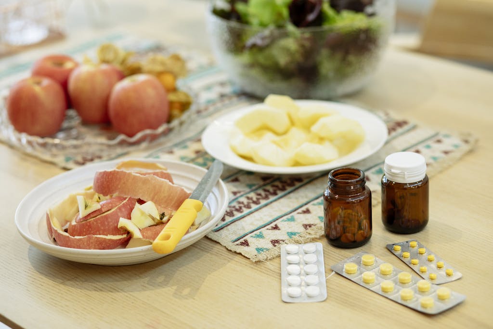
### Estimate how far the white ceramic plate located at (83,179) lies from the apple peel located at (140,188) in the physical scene.
(A) 5 inches (B) 10 inches (C) 3 inches (D) 1 inch
A

### distance camera the apple peel located at (140,188)
(A) 34 inches (B) 10 inches (C) 19 inches
A

### Is the blister pack located at (396,284) nearer the camera than the white ceramic plate located at (83,179), or is it the reverse?
(A) the white ceramic plate (B) the blister pack
B

